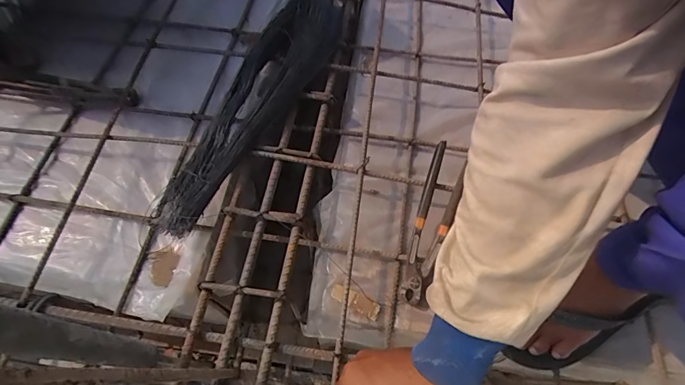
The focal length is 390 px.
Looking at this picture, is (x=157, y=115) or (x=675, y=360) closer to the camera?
(x=675, y=360)

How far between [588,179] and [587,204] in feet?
0.057

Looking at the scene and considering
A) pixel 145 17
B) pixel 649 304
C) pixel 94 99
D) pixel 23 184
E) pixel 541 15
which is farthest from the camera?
pixel 145 17

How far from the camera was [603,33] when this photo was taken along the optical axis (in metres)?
0.223

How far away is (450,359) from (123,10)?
966 mm

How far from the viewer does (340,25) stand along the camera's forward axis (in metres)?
0.665

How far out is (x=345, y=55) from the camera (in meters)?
0.645

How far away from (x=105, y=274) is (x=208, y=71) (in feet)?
1.164

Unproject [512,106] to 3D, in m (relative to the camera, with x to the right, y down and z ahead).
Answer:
(0.125, -0.064, 0.285)

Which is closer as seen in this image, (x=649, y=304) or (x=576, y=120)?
(x=576, y=120)

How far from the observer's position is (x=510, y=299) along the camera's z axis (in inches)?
11.71

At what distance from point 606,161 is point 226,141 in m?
0.431

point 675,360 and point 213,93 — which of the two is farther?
point 213,93

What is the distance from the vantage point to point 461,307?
31.0 cm

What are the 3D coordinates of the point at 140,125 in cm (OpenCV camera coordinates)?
(-32.0, -10.6, 61.3)

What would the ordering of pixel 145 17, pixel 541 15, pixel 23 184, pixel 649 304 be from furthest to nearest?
1. pixel 145 17
2. pixel 23 184
3. pixel 649 304
4. pixel 541 15

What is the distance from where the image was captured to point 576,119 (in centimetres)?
26.5

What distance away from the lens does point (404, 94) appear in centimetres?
66.9

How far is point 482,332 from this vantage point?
29.8 centimetres

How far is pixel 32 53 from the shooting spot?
26.22 inches

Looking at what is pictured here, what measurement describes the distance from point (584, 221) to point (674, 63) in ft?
0.366

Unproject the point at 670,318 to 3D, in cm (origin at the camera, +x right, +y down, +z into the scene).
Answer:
(41.5, 16.0, 48.9)

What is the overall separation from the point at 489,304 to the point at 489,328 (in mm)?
18
